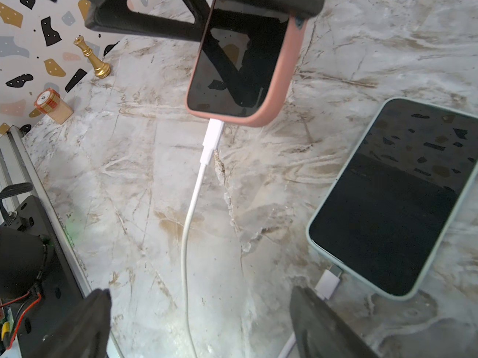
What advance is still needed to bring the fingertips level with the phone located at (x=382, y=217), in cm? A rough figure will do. Approx. 8 centimetres.
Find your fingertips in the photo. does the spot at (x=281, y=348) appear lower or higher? Lower.
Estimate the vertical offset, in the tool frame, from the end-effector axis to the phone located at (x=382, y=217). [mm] 28 millimetres down.
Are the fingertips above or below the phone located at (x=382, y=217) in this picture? Below.
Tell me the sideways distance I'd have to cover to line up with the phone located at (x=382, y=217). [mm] 130 millimetres right.
